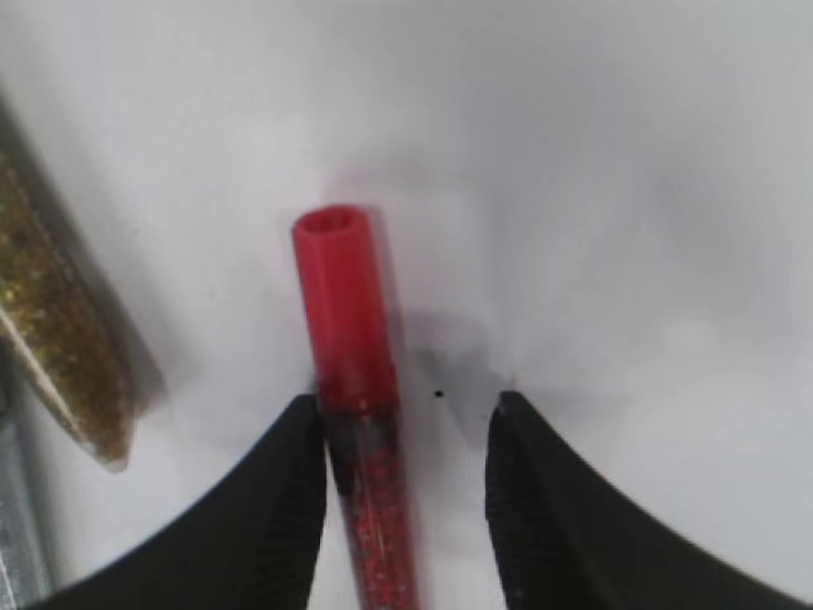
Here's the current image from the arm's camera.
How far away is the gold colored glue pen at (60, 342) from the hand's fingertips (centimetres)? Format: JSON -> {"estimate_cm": 6.1}
